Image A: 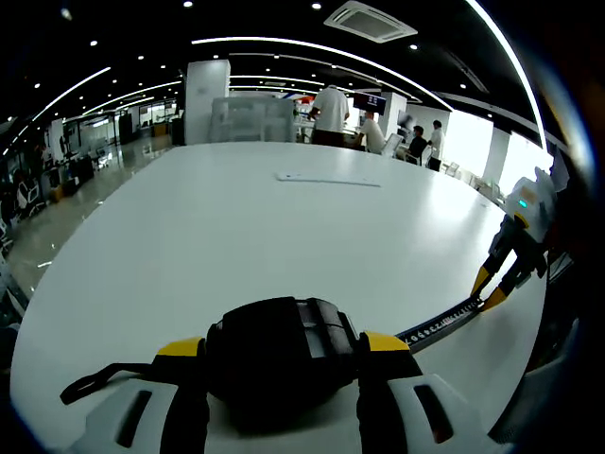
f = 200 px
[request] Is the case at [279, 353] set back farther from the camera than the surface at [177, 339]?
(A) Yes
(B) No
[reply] B
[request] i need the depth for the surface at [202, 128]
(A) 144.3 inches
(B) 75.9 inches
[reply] A
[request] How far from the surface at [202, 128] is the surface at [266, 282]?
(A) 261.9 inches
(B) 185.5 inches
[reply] B
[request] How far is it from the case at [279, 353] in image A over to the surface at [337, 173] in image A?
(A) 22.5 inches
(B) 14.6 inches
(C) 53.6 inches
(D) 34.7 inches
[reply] A
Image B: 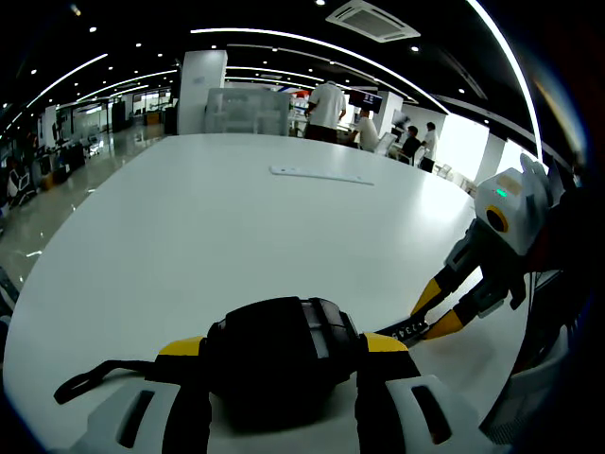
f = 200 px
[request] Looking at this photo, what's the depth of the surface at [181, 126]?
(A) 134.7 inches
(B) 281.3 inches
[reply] A
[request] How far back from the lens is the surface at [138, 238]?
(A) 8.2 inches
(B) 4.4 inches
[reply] A
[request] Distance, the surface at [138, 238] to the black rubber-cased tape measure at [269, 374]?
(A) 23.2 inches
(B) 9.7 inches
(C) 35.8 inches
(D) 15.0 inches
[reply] B
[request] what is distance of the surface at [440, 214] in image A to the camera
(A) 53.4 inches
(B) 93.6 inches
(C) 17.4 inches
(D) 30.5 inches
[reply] C
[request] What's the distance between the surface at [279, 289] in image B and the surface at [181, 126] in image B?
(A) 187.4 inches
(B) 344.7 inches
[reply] A
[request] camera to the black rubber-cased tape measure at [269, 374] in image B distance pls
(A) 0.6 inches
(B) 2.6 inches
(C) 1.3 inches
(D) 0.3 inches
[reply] B
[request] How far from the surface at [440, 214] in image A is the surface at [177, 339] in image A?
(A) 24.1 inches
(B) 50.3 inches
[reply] A
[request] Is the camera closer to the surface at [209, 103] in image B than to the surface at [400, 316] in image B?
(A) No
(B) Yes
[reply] A
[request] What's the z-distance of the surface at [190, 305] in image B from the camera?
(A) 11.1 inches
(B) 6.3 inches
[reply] B
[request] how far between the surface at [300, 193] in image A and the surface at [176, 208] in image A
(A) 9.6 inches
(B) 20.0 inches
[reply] A
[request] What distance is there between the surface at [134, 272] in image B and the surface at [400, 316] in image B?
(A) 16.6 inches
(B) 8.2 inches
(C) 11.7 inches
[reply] C
